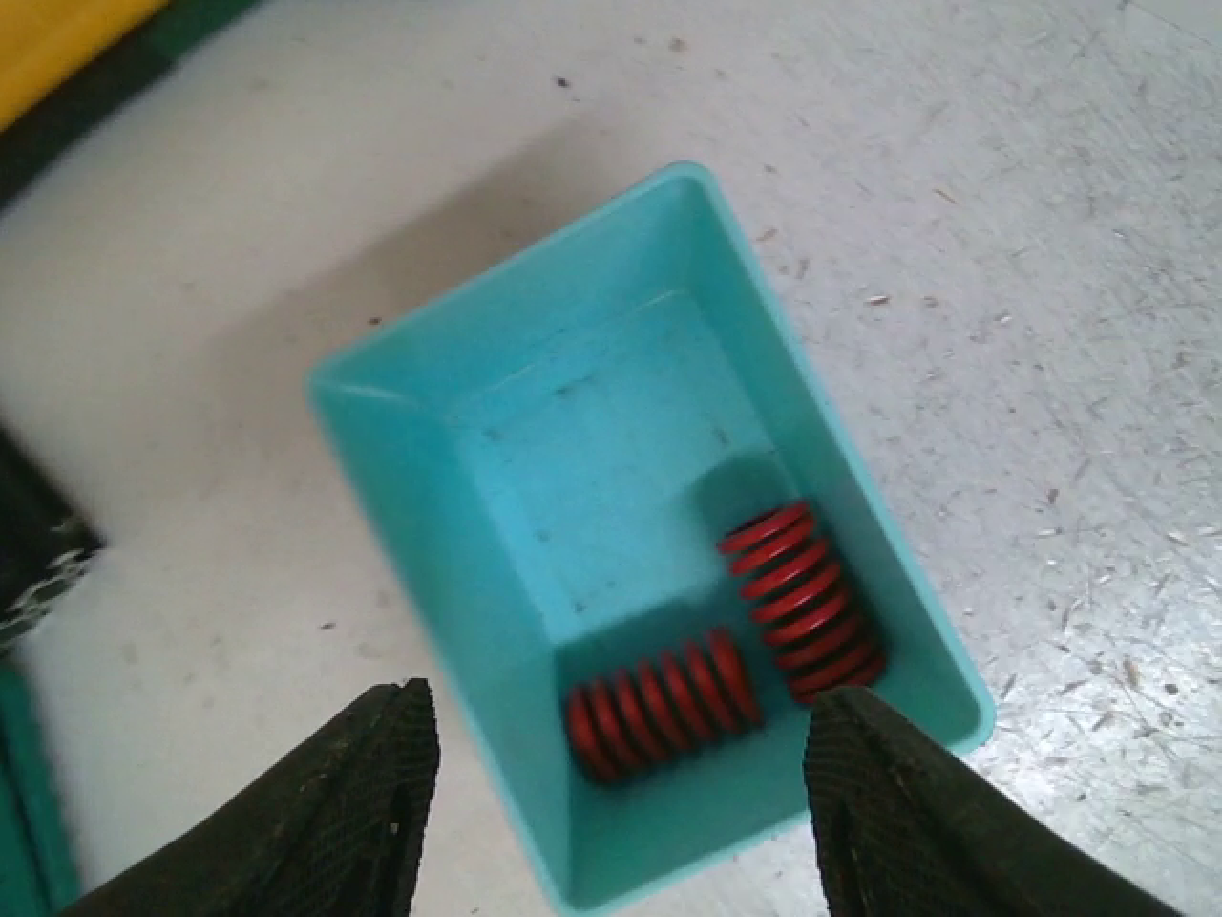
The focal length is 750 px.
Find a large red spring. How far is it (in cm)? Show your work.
Location: (631, 725)
Edge pixels: (570, 745), (747, 673)
Span in the image = sqrt((747 - 570)^2 + (745 - 673)^2) = 191 px
Actual span: about 5.4 cm
Depth = focal length * actual span / span in the image = 750 * 5.4 / 191 = 21.2 cm
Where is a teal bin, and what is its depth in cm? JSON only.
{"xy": [554, 438], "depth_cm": 23.6}
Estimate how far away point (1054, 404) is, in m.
0.225
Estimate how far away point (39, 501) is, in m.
0.243
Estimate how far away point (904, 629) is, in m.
0.188
